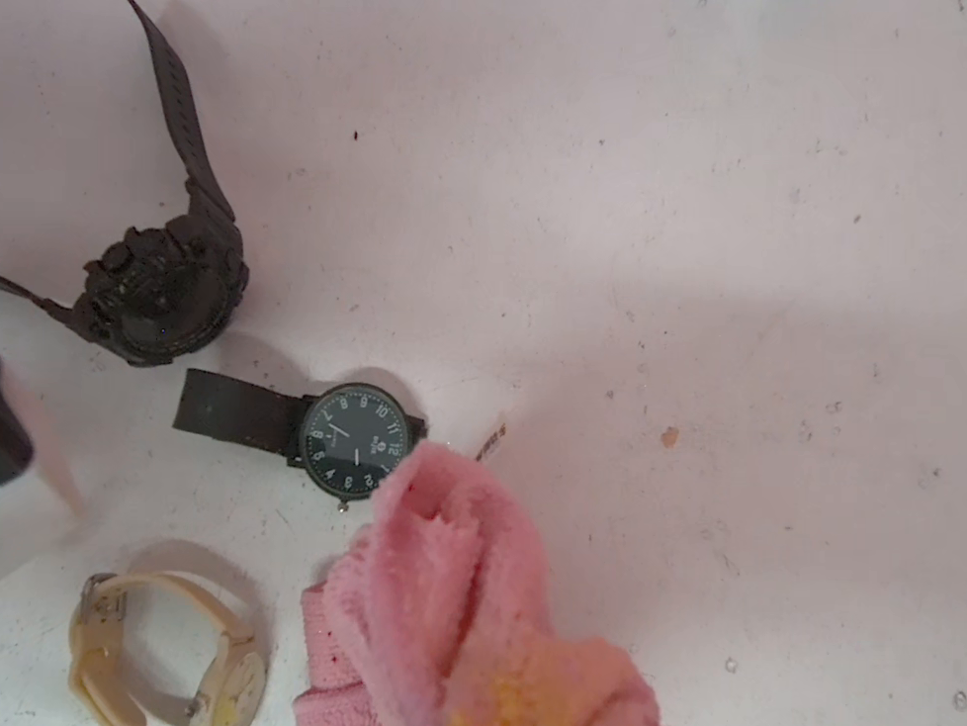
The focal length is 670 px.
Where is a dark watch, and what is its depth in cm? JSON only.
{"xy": [355, 440], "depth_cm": 24.2}
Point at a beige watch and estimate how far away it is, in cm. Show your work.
Position in the image: (226, 692)
Edges: (68, 632), (261, 700)
Span in pixels = √((261 - 68)² + (700 - 632)²) = 205 px
Real span ≈ 6.8 cm
Depth = focal length × real span / span in pixels = 670 × 6.8 / 205 = 22.2 cm
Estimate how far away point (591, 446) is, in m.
0.250
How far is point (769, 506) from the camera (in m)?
0.243
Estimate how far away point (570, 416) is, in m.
0.252
